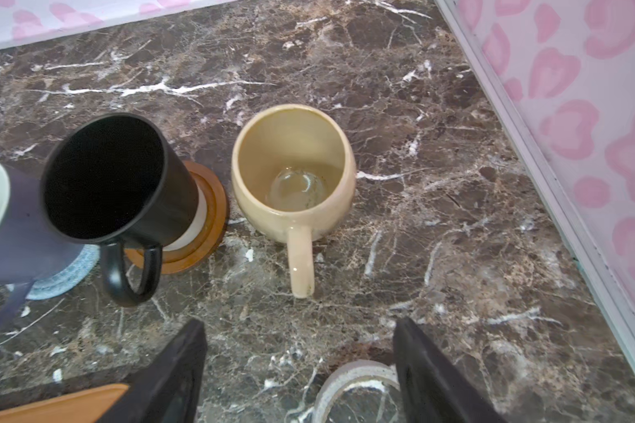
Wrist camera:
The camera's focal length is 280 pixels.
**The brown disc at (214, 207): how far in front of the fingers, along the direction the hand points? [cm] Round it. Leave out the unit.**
18

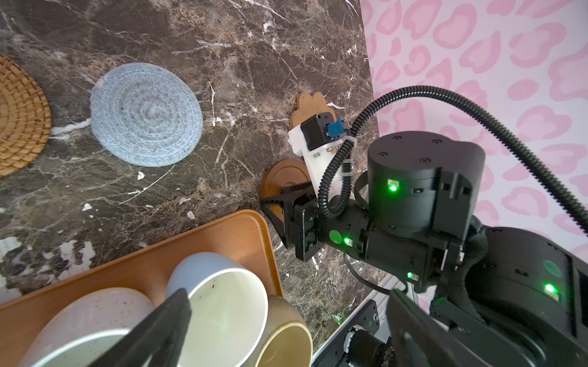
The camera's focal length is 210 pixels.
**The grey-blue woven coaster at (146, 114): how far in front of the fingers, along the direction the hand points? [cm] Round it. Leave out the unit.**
17

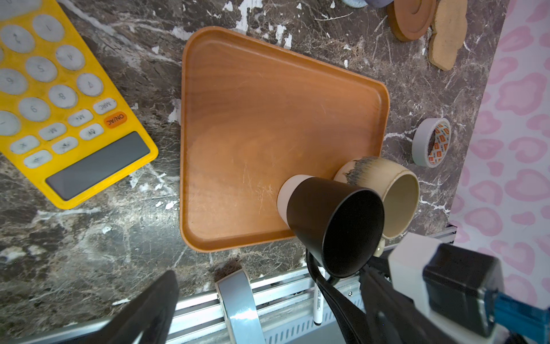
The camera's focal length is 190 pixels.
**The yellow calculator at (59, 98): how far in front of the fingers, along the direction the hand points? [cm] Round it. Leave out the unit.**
9

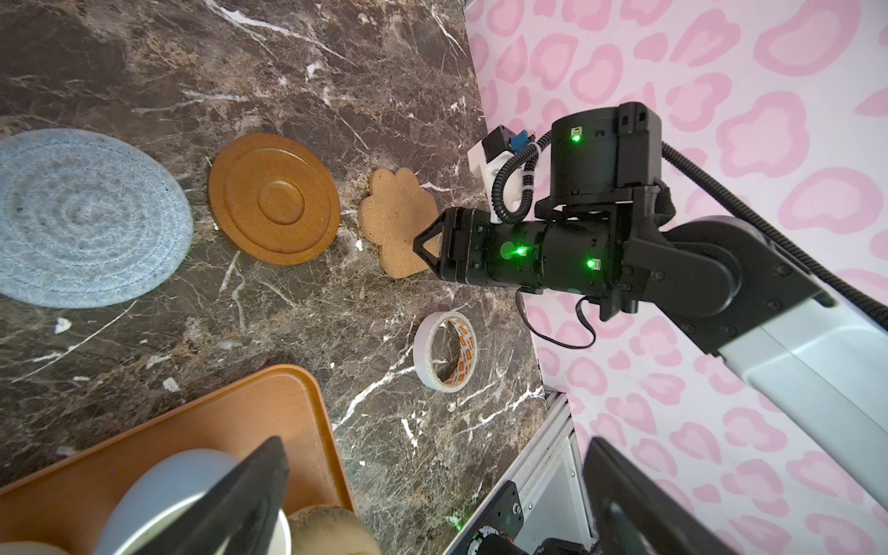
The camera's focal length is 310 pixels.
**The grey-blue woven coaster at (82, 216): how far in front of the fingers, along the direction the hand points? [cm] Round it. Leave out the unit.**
13

